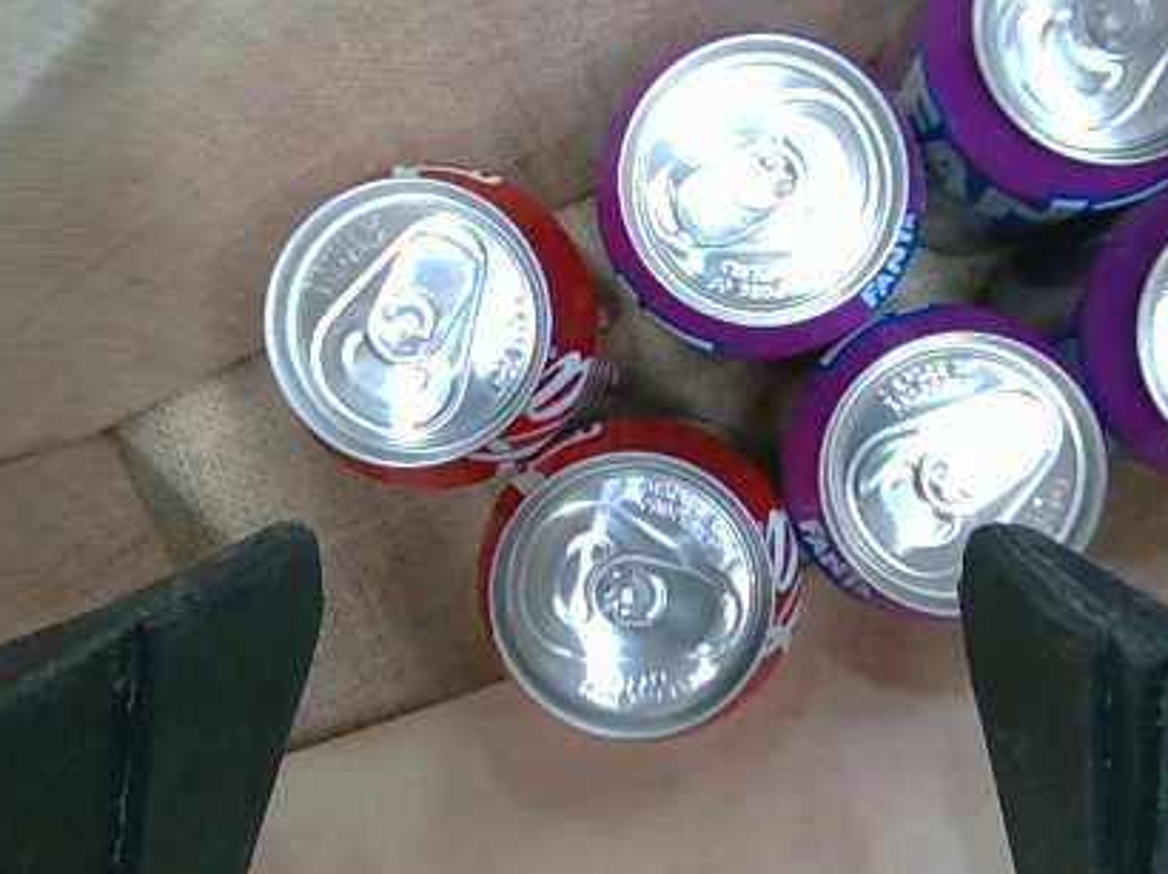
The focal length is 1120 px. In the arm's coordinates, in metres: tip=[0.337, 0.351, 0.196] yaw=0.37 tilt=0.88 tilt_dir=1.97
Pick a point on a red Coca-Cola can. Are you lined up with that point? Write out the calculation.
Red Coca-Cola can: pixel (639, 562)
Going straight down, the gripper lands at: (660, 505)
Offset right in the image ~ -0.004 m
Offset up in the image ~ -0.011 m
Image right, in the arm's axes = (cos(yaw), sin(yaw)) = (cos(0.37), sin(0.37)) = (0.932, 0.362)
Image up, in the arm's axes = (-sin(yaw), cos(yaw)) = (-0.362, 0.932)
Move = offset right * image right + offset up * image up = -0.004 * (0.932, 0.362) + (-0.011) * (-0.362, 0.932) = (0.000, -0.012) m
Goal = tip + move = (0.337, 0.351) + (0.000, -0.012) = (0.337, 0.339) m
Distance to move = sqrt(0.000**2 + (-0.012)**2) = 0.012 m
Lined up (within 0.02 m)? 0.012 < 0.02, so yes
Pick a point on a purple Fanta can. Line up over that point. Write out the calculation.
Purple Fanta can: pixel (1095, 9)
Going straight down, the gripper lands at: (660, 505)
Offset right in the image ~ 0.080 m
Offset up in the image ~ 0.092 m
Image right, in the arm's axes = (cos(yaw), sin(yaw)) = (cos(0.37), sin(0.37)) = (0.932, 0.362)
Image up, in the arm's axes = (-sin(yaw), cos(yaw)) = (-0.362, 0.932)
Move = offset right * image right + offset up * image up = 0.080 * (0.932, 0.362) + 0.092 * (-0.362, 0.932) = (0.041, 0.115) m
Goal = tip + move = (0.337, 0.351) + (0.041, 0.115) = (0.378, 0.466) m
Distance to move = sqrt(0.041**2 + 0.115**2) = 0.122 m
Lined up before moving (within 0.02 m)? 0.122 >= 0.02, so no
